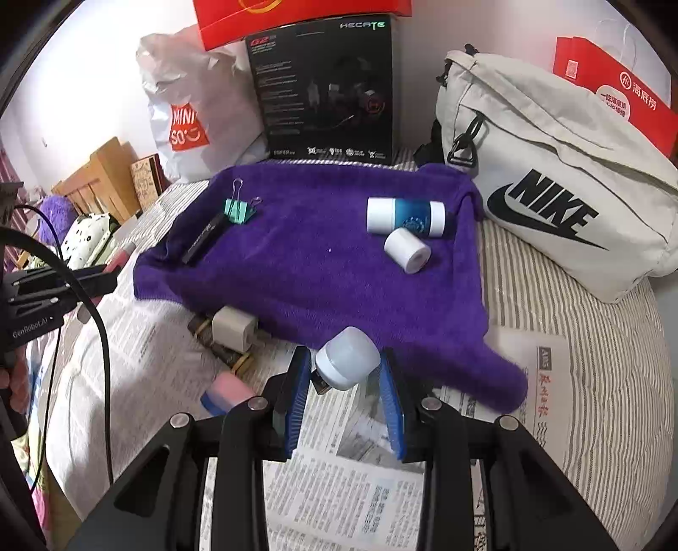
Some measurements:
1. Work out whether the point at x=321, y=317 or the small white-capped bottle at x=348, y=360 is the more distant one. Format: JSON
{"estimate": "point at x=321, y=317"}
2. Tell me which of the point at x=336, y=114 and the point at x=518, y=116 sits nearer to the lens. Format: JSON
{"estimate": "point at x=518, y=116"}
3. Which is farther away in this picture, the point at x=289, y=214 or the purple towel at x=322, y=271? Format: JSON
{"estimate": "point at x=289, y=214"}
4. camera to the point at x=264, y=225 distance pls
Measure in mm. Format: JSON
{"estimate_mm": 289}
5. how far the small white-capped bottle at x=348, y=360 from the purple towel at x=322, y=271
Measure in mm. Format: JSON
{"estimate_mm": 142}
6. how far behind the point at x=234, y=315, depth-wise, is the point at x=301, y=82 (mm)? Format: JSON
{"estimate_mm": 94}
7. In the actual world, the point at x=336, y=114 is how far from the point at x=264, y=225 (mm)? Format: JSON
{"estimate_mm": 195}
